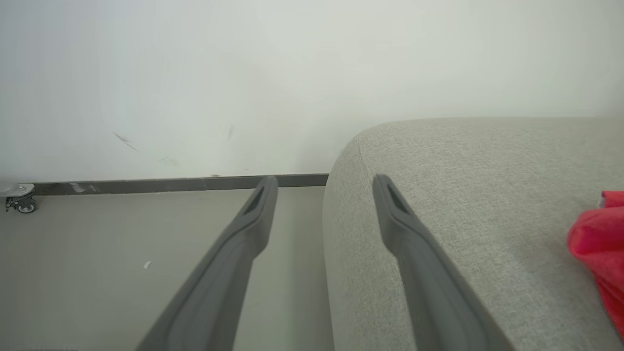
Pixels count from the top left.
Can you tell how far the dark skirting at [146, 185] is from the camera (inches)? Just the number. 26.1
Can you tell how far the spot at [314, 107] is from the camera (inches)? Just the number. 21.8
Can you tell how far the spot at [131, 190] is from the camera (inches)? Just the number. 26.3
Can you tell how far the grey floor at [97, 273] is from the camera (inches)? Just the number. 19.5
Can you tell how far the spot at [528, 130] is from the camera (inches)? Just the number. 11.4
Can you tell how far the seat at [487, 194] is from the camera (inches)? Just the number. 7.9
